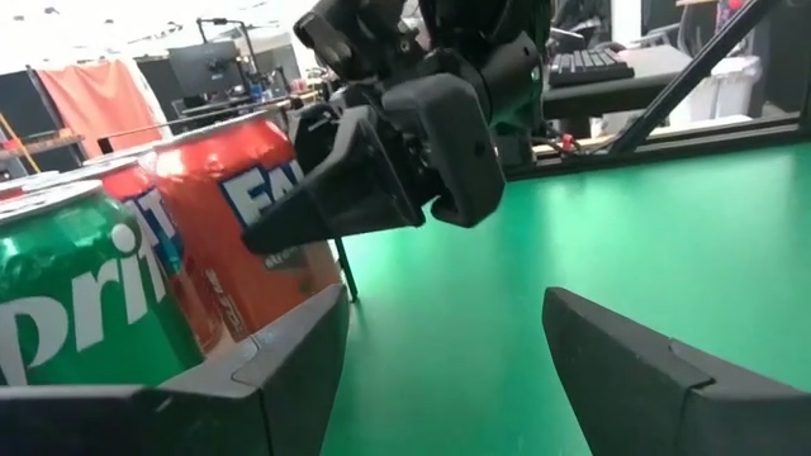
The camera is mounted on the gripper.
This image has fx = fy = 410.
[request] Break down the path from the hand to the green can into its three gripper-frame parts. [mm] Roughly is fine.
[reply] 123 mm left, then 27 mm down, then 28 mm forward.
